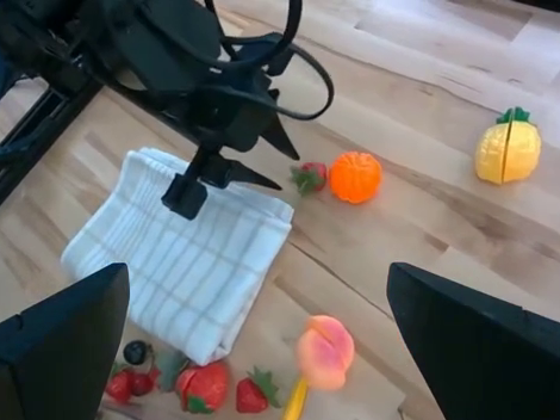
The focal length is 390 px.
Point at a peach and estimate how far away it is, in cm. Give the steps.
Pixel: (325, 341)
Edge pixels: (313, 386), (335, 319)
Apparent span = √((335 - 313)² + (386 - 319)²) = 71 px
Physical span ≈ 5.9 cm
Depth = focal length × physical span / apparent span = 390 × 5.9 / 71 = 32.4 cm
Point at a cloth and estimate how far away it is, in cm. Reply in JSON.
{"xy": [199, 260], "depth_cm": 41.2}
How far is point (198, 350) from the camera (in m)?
0.367
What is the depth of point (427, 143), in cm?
40.0
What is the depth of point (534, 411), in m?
0.064
